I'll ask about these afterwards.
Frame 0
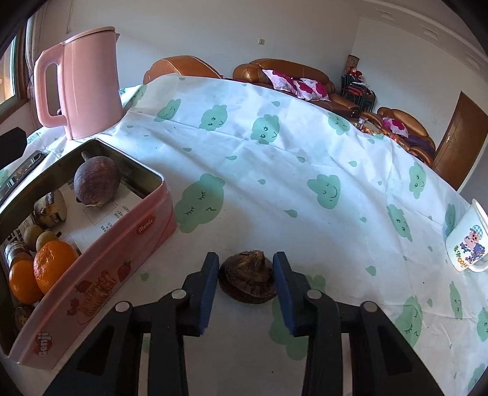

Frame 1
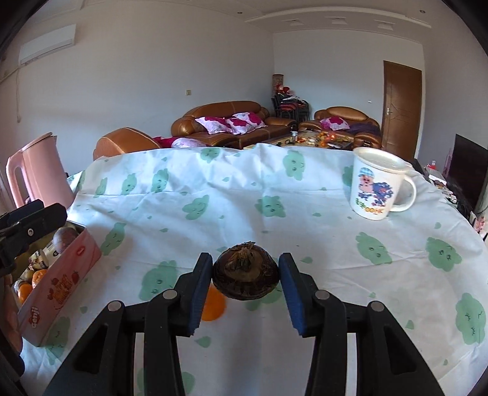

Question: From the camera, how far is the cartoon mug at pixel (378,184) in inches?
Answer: 9.0 in from the camera.

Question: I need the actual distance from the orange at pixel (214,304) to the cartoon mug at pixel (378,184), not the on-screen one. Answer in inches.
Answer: Just about 10.2 in.

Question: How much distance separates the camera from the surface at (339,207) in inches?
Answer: That's 11.7 in.

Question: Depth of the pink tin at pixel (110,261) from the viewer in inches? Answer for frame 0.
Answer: Roughly 3.7 in from the viewpoint.

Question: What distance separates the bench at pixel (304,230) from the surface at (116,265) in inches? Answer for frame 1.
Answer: Roughly 10.3 in in a straight line.

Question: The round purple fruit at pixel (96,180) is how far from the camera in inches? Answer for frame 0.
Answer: Around 5.0 in.

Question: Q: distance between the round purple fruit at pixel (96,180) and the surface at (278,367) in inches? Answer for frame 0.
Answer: I get 7.8 in.

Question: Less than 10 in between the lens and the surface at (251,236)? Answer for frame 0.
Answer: Yes.

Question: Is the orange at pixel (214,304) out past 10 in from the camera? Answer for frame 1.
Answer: No.

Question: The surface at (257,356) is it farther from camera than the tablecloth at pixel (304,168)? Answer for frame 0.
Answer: No.

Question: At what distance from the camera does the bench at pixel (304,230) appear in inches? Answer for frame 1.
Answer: Somewhere near 9.9 in.

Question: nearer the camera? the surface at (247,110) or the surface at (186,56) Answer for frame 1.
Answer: It looks like the surface at (186,56) is nearer.

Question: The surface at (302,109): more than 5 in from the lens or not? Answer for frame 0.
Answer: Yes.

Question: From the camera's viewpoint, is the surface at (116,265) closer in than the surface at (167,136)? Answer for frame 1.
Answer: Yes.

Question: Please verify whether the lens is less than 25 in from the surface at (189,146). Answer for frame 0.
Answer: Yes.

